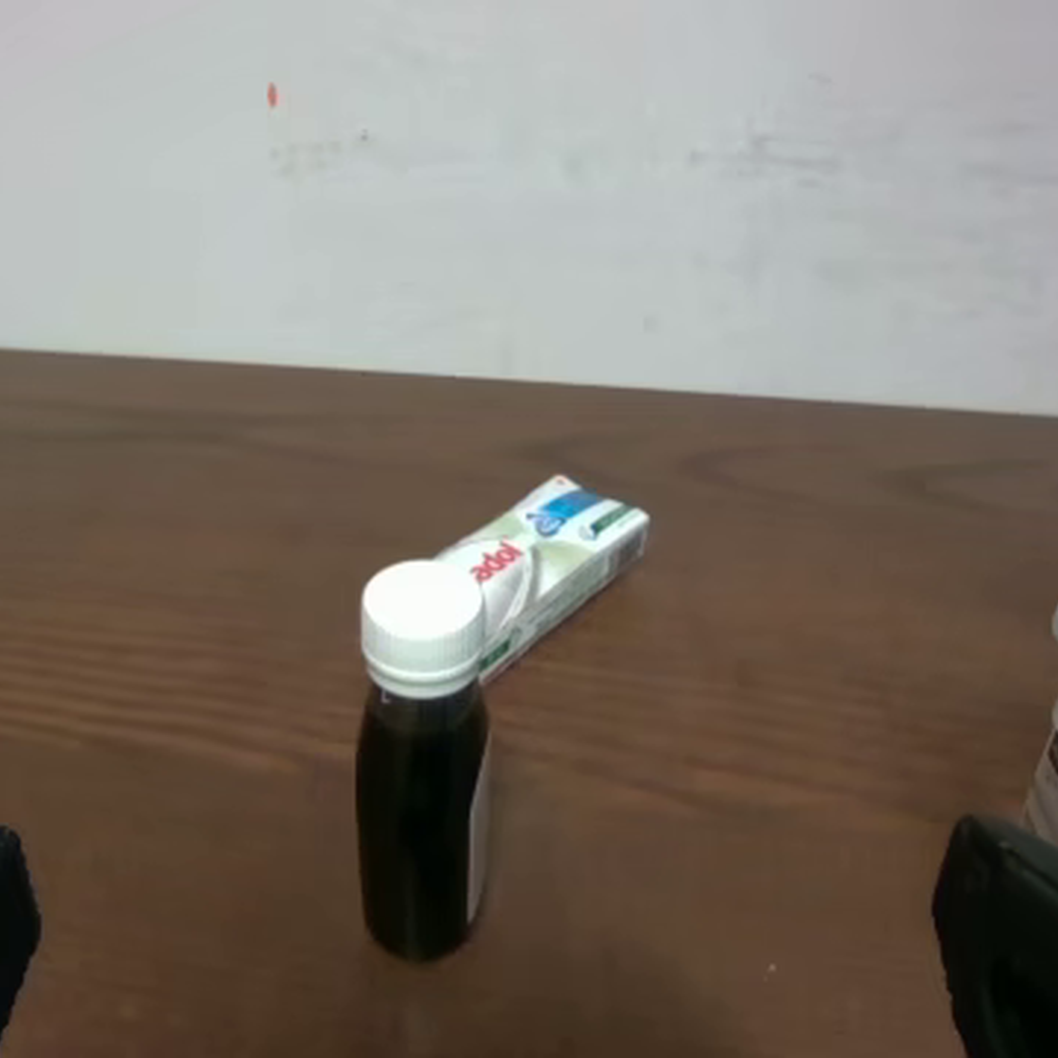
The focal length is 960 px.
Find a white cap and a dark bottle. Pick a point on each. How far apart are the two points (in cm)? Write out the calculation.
White cap: pixel (427, 627), depth ≈ 22.6 cm
Dark bottle: pixel (427, 715), depth ≈ 23.4 cm
Gap across the image ≈ 2.2 cm
Depth gap = 23.4 - 22.6 = 0.8 cm
Distance = √(gap across the image² + depth gap²) = √(2.2² + 0.8²) = 2.3 cm
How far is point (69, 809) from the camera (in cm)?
31.3
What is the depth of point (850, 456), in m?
0.535
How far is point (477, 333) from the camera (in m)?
0.608
